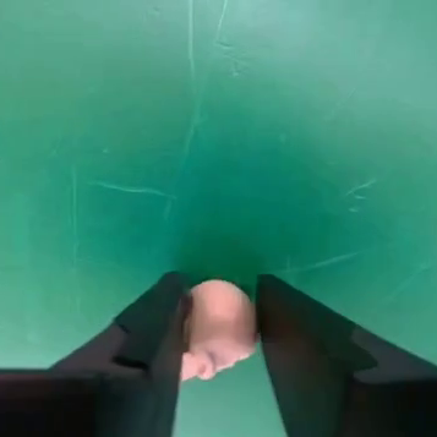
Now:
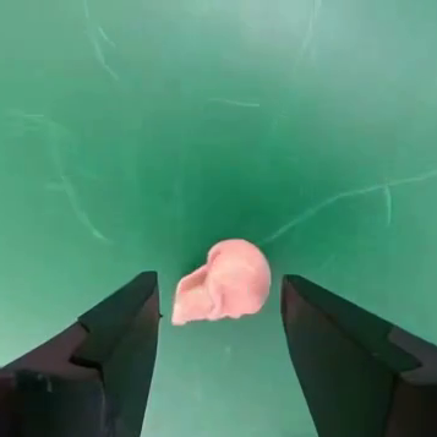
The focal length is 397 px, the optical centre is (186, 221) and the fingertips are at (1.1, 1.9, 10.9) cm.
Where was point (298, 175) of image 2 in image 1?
[198, 260]
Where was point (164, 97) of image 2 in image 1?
[51, 181]
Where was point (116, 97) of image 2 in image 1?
[1, 181]
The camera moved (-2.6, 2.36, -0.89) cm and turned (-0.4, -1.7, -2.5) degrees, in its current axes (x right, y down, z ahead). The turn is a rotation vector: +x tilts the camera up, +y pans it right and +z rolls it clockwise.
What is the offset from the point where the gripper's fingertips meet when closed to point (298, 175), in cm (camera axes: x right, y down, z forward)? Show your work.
In image 1: (198, 260)
Lens distortion: small
Without the rotation = (198, 260) rotated by (0.4, 1.7, 2.5) degrees = (208, 258)
Shift in x = 208 - 298 = -90 px
Pixels from centre = 208 - 186 = 22 px
Depth = (focal length * move right - pixels from centre * move ahead) / shift = (397 * (-2.6) - 22 * (-0.89)) / (-90) = (-1032.2 - (-19.58)) / (-90) = -1012.62 / (-90) = 11.3 cm
Right of the camera = (x - centre x) * depth / focal length = (298 - 186) * 11.3 / 397 = 3.2 cm
Down from the camera = (y - centre y) * depth / focal length = (175 - 221) * 11.3 / 397 = -1.3 cm
From the fingertips = (right, down, depth) - fingertips = (3.2, -1.3, 11.3) - (1.1, 1.9, 10.9) = (2.1, -3.2, 0.4) cm
Is that point where the fingertips would close? no
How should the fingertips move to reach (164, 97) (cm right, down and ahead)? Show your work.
In image 1: (51, 181)
Lens distortion: small
Without the rotation = (51, 181) rotated by (0.4, 1.7, 2.5) degrees = (66, 173)
Shift in x = 66 - 164 = -98 px
Pixels from centre = 66 - 186 = -120 px
Depth = (focal length * move right - pixels from centre * move ahead) / shift = (397 * (-2.6) - (-120) * (-0.89)) / (-98) = (-1032.2 - 106.8) / (-98) = -1139 / (-98) = 11.6 cm
Right of the camera = (x - centre x) * depth / focal length = (164 - 186) * 11.6 / 397 = -0.6 cm
Down from the camera = (y - centre y) * depth / focal length = (97 - 221) * 11.6 / 397 = -3.6 cm
From the fingertips = (right, down, depth) - fingertips = (-0.6, -3.6, 11.6) - (1.1, 1.9, 10.9) = (-1.7, -5.5, 0.7) cm
Is that point where the fingertips would close? no
